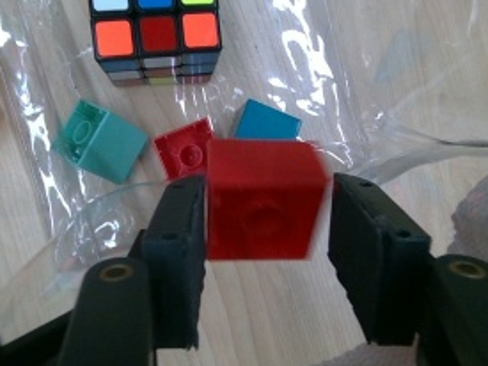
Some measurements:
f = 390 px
Edge to edge, the cube located at (100, 141) spans 1.6 inches.
In this image, the depth of the cube located at (100, 141) is roughly 7.5 inches.
